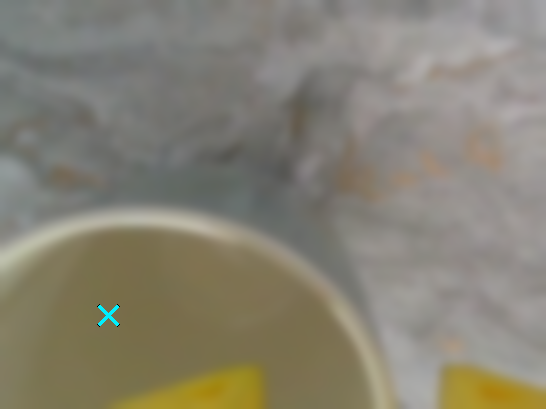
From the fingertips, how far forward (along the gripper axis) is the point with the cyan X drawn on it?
40 mm.
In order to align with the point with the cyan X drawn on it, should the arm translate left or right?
Left.
